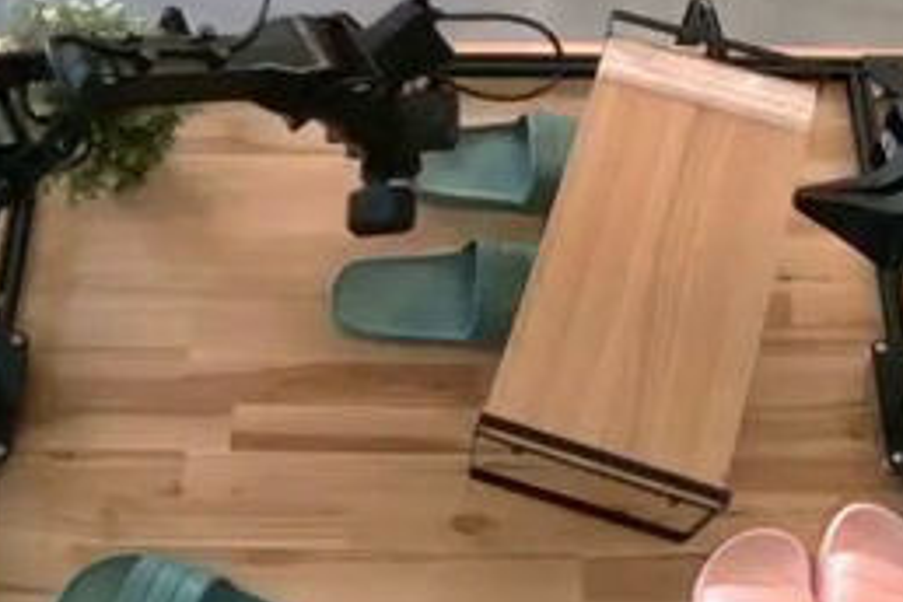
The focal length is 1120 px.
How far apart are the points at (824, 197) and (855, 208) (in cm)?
1.9
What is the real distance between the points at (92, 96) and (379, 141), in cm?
31.7
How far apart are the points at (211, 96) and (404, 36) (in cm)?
18.0
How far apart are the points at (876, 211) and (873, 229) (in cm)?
1.8
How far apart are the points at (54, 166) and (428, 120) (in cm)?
35.8
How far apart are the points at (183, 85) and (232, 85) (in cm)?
4.6
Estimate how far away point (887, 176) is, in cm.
69.0
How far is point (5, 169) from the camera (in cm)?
74.5
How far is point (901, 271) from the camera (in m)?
0.679
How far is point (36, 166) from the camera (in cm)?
75.7
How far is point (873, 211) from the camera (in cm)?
67.3
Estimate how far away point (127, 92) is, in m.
0.778
